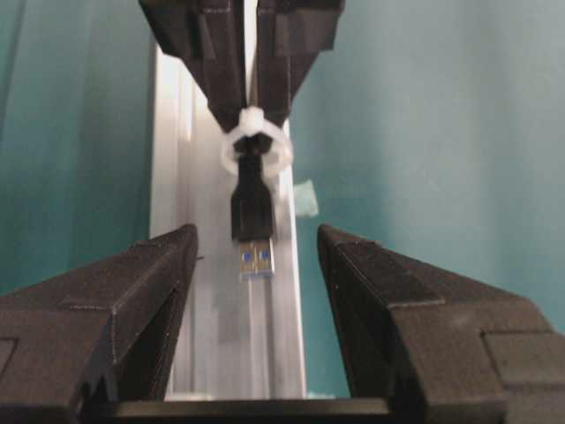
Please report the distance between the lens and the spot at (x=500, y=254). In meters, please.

approximately 0.244 meters

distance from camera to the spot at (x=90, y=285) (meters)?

approximately 0.098 meters

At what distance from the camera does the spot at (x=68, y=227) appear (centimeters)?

approximately 25.7 centimeters

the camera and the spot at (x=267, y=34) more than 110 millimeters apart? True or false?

true

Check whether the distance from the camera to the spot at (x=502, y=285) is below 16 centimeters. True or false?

false

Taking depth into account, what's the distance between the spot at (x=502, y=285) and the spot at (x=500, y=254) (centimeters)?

approximately 1.4 centimeters

